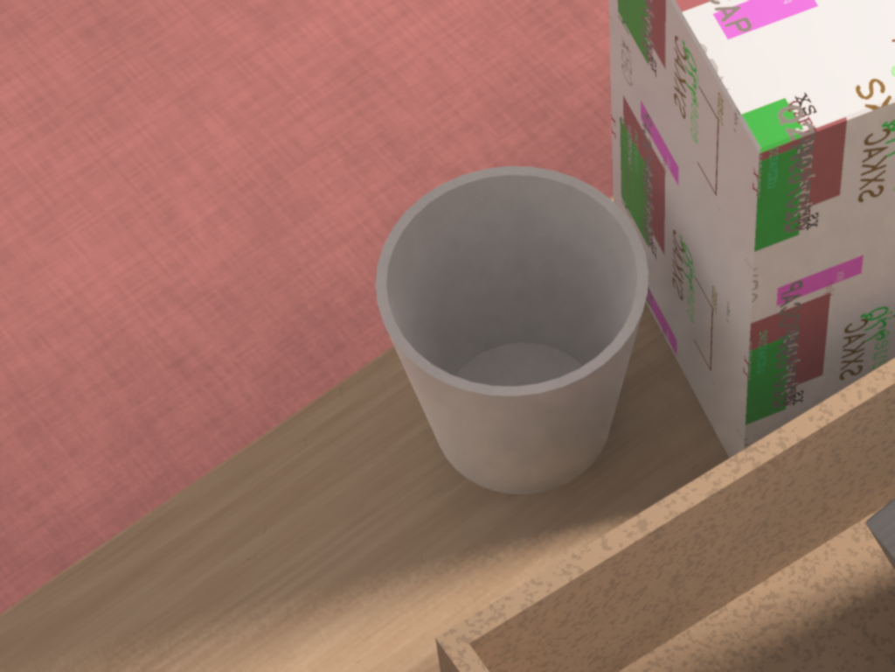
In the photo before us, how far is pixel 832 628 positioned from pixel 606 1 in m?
1.32

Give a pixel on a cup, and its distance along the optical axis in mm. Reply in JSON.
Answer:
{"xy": [515, 319], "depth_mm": 864}

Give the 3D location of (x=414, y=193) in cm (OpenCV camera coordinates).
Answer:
(-2.3, -9.9, 201.6)

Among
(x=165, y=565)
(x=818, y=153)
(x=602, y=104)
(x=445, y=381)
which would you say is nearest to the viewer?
(x=818, y=153)

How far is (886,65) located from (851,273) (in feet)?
0.25

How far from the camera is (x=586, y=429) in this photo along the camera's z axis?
82.0 centimetres

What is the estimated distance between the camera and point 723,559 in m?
0.80

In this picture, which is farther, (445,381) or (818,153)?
(445,381)

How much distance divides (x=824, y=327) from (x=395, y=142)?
1.26 meters

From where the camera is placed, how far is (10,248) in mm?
2013

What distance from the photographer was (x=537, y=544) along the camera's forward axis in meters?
0.84

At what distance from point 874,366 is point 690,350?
0.06 metres

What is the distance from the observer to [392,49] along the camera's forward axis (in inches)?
82.02

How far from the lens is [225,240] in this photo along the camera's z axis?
2006 mm

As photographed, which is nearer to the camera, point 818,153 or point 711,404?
point 818,153

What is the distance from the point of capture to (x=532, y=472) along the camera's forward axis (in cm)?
83.4

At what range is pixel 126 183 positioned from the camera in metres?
2.04

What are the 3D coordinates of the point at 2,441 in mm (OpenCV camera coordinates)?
(-297, 70, 1932)
